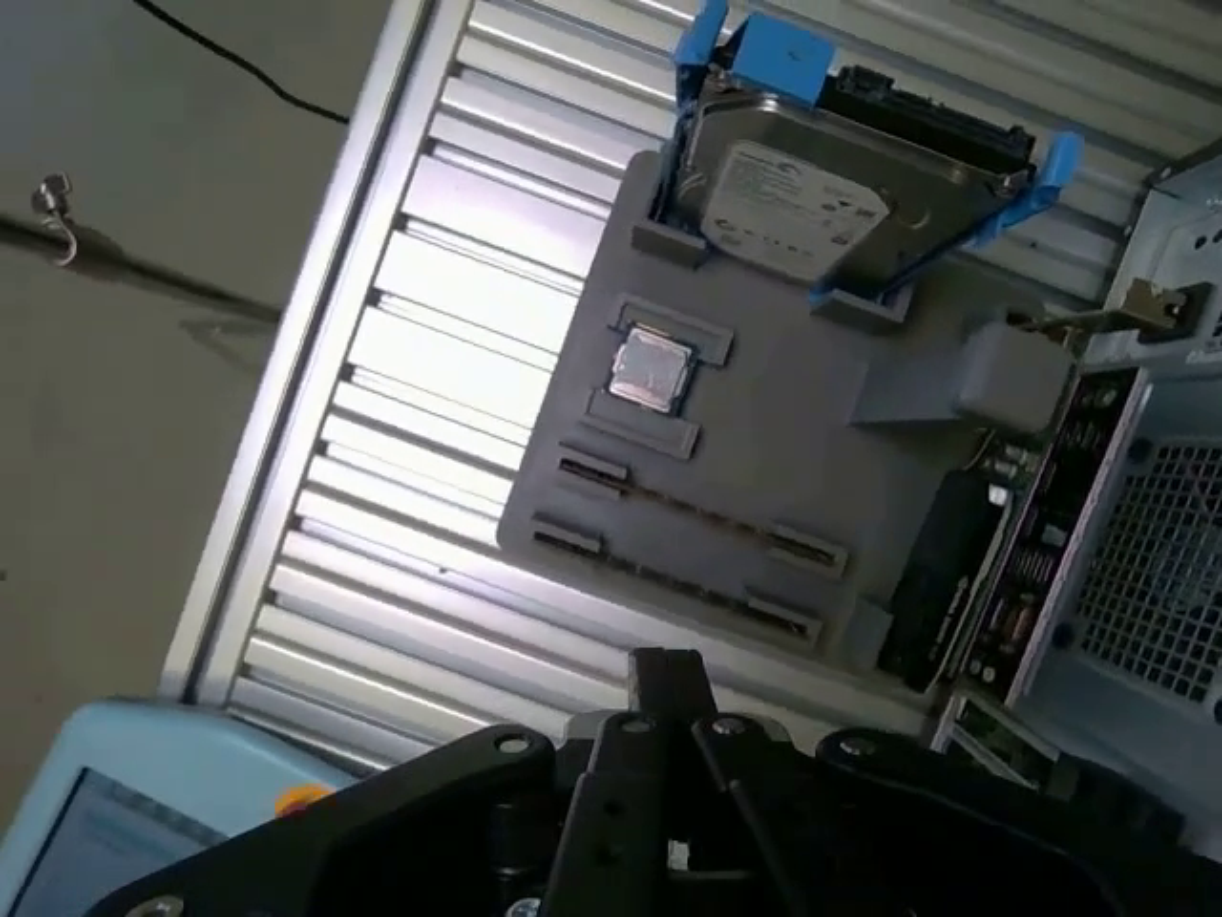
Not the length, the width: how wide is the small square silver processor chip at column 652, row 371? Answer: Around 36 millimeters.
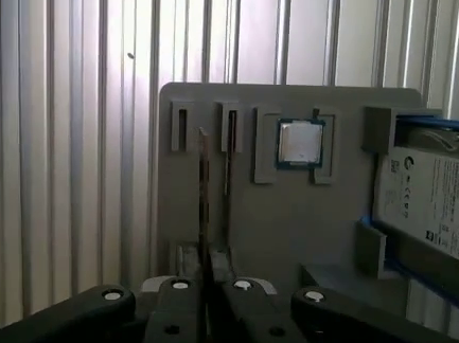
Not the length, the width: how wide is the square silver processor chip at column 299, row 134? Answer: Around 33 millimeters.
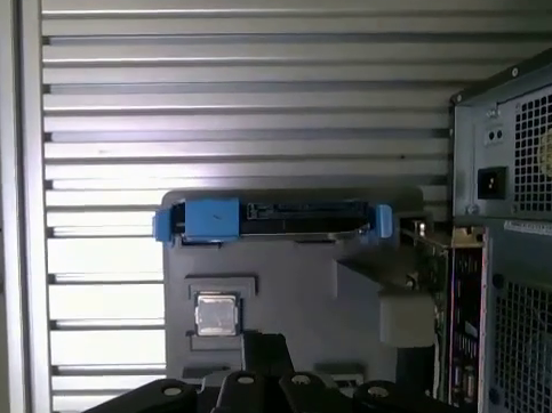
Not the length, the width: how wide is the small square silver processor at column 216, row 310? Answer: Around 34 millimeters.
